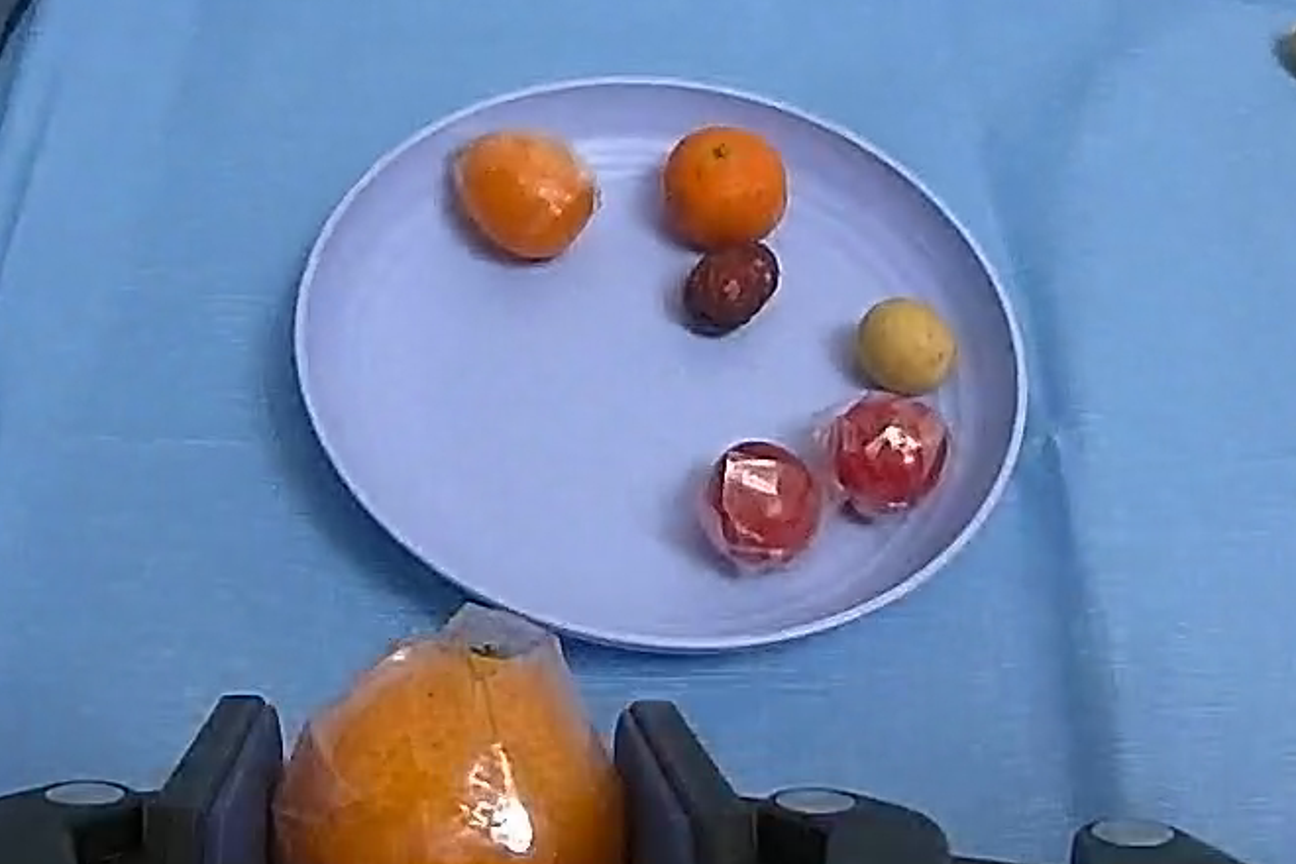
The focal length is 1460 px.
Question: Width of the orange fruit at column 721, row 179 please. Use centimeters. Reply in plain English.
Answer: I'd put it at 3.6 cm.

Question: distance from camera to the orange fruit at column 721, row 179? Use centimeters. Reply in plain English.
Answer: Depth: 42.0 cm.

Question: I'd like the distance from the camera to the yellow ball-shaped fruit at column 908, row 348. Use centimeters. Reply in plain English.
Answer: Approximately 38.8 cm.

